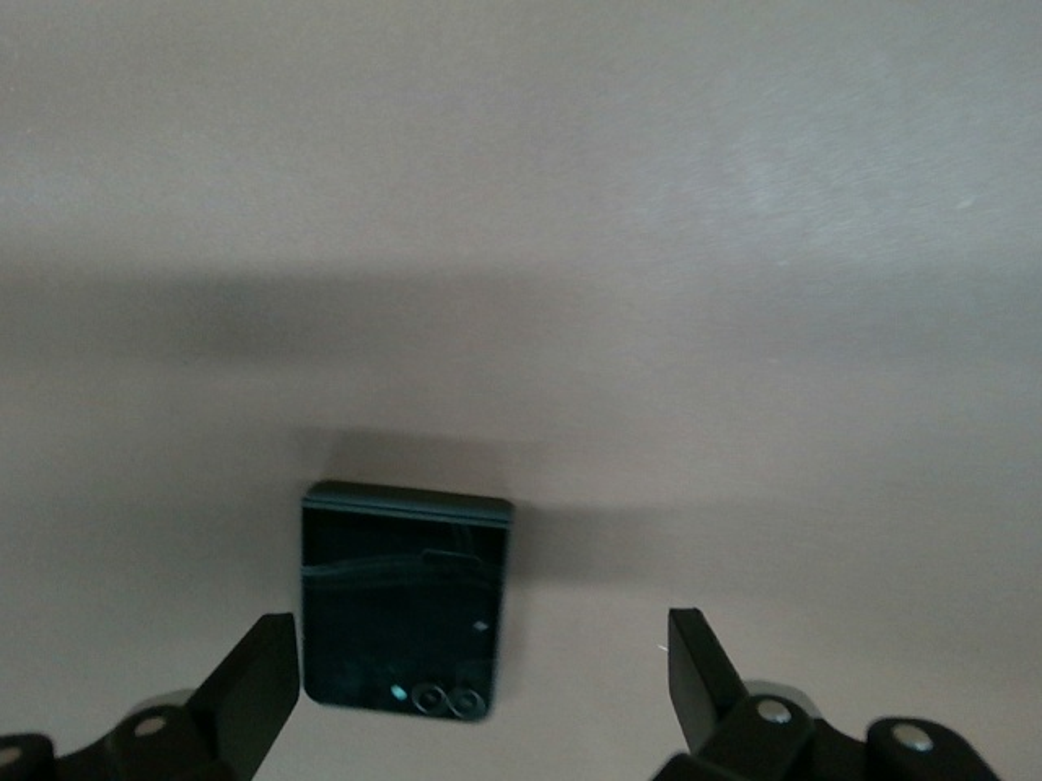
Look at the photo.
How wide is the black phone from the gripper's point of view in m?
0.066 meters.

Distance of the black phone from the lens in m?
0.208 meters.

